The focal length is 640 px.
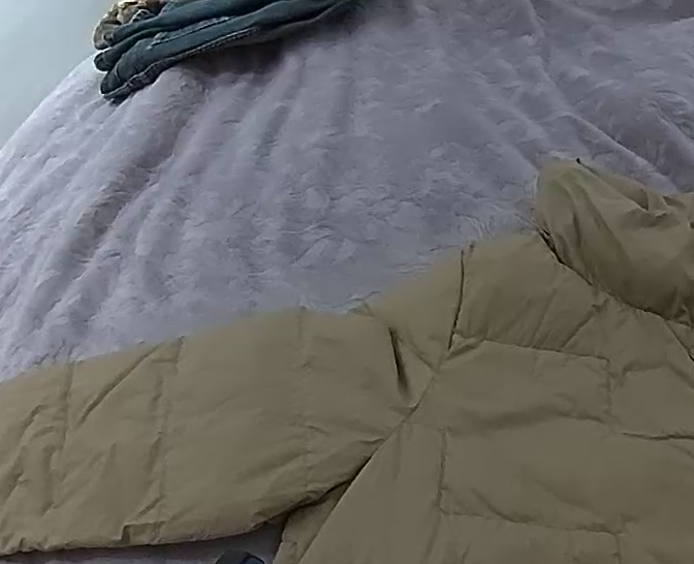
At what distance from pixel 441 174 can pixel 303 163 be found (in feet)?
0.458

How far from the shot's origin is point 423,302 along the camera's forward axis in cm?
42.0

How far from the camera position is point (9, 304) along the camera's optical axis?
0.582m

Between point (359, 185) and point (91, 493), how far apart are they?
1.138 feet

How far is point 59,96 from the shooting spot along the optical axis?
899 mm

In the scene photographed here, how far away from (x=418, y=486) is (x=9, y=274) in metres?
0.507

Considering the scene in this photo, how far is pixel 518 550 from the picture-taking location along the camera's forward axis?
0.296 meters

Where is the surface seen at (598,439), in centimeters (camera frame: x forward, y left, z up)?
(32.5, -13.7, -8.7)

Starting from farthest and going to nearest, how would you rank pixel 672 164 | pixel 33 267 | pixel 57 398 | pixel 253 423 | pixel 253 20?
pixel 253 20 → pixel 33 267 → pixel 672 164 → pixel 57 398 → pixel 253 423

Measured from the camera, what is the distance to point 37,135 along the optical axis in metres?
0.824

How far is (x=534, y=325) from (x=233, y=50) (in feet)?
2.041

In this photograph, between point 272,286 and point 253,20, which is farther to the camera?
point 253,20

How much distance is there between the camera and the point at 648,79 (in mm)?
593

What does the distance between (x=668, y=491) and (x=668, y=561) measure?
0.134 ft

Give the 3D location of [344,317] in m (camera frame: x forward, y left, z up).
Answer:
(0.427, 0.002, -0.023)

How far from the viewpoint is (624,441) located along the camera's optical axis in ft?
1.053

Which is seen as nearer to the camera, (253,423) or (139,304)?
(253,423)

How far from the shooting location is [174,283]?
0.541m

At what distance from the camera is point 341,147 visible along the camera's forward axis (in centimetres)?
63.1

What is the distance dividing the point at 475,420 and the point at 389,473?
0.057 meters

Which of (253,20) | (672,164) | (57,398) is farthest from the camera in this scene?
(253,20)

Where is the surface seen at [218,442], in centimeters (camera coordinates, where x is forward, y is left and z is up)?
(37.8, 8.1, -9.4)

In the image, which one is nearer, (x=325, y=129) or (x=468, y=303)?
(x=468, y=303)
